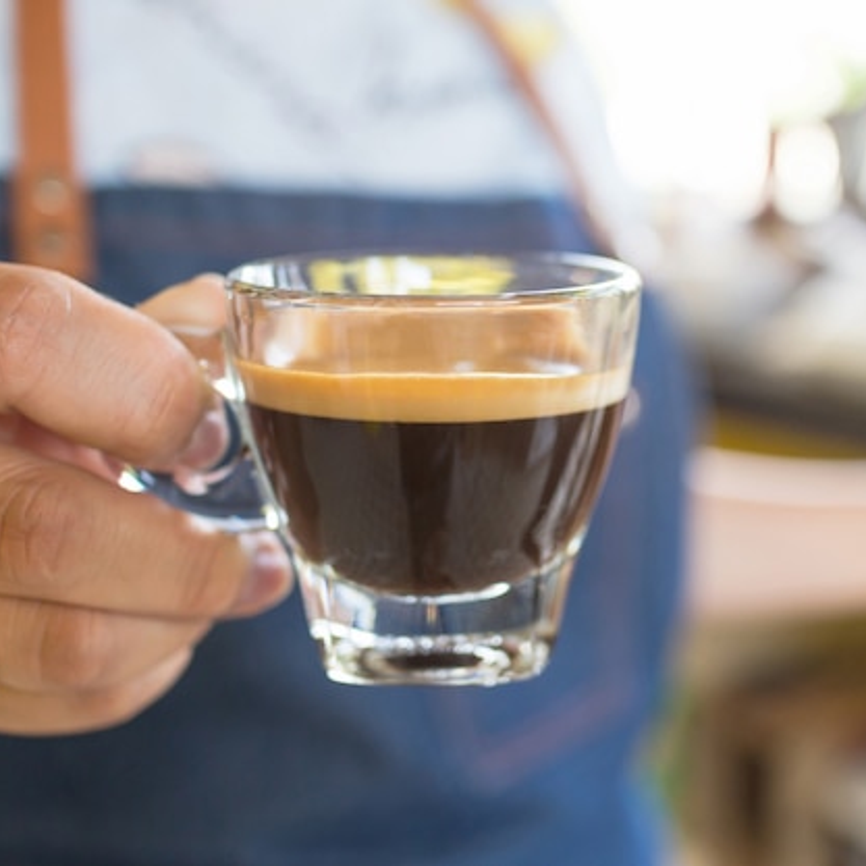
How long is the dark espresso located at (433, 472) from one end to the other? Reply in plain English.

The estimated length of the dark espresso located at (433, 472) is 5.1 cm.

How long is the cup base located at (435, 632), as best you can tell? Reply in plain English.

Lengthwise, the cup base located at (435, 632) comes in at around 3.8 cm.

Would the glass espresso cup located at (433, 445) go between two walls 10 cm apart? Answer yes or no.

Yes.

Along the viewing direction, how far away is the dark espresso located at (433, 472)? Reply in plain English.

The z-distance from the camera to the dark espresso located at (433, 472) is 32.0 cm.

